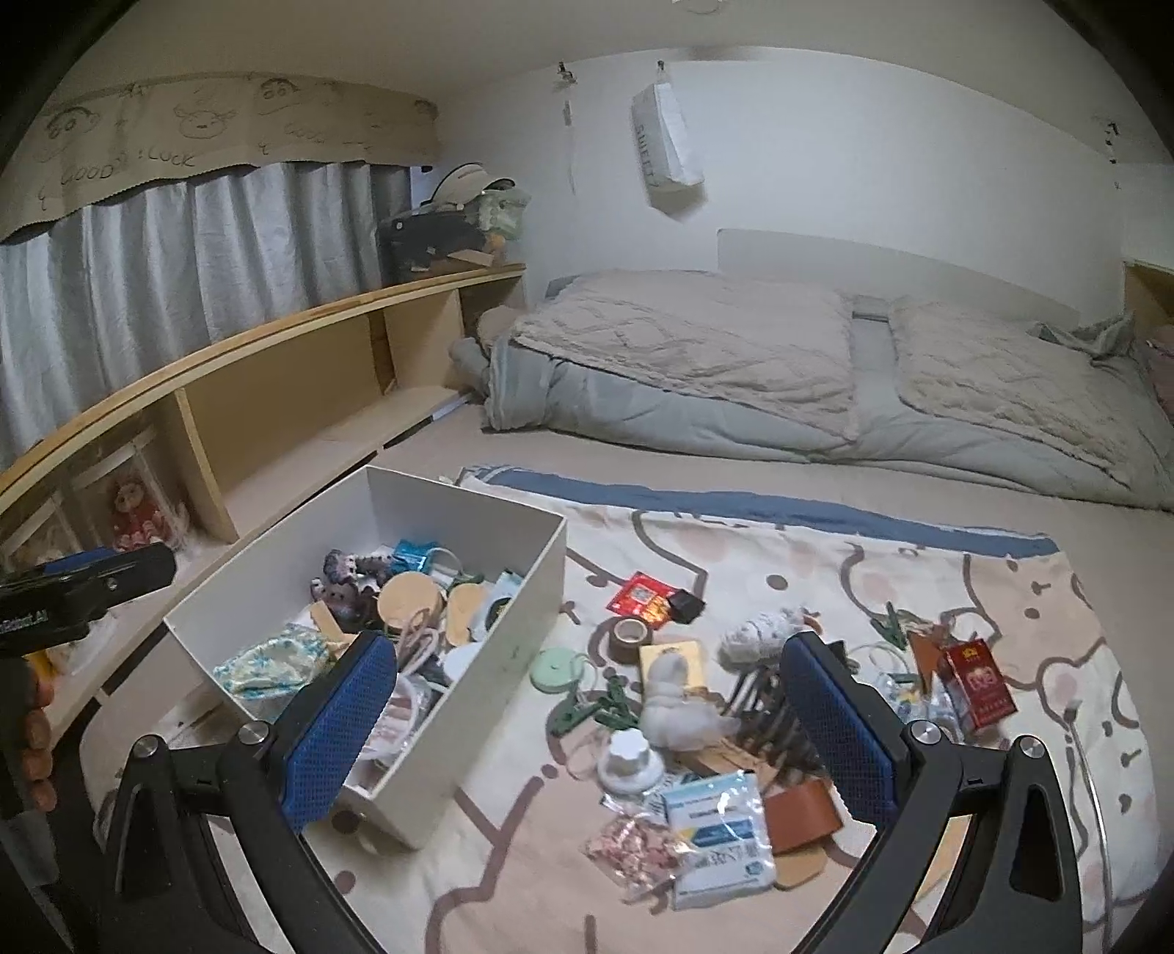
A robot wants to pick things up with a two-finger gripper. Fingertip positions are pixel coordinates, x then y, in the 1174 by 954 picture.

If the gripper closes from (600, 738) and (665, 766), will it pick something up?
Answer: Yes

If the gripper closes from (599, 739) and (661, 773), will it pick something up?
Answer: Yes

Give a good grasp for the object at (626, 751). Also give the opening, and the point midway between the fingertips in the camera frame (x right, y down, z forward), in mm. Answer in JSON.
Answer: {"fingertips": [[592, 729], [667, 785]], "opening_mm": 73, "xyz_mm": [27, 180, 290]}

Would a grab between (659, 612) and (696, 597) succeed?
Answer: Yes

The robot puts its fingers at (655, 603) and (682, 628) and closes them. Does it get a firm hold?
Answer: No

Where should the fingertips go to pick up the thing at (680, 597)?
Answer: [[662, 590], [712, 624]]

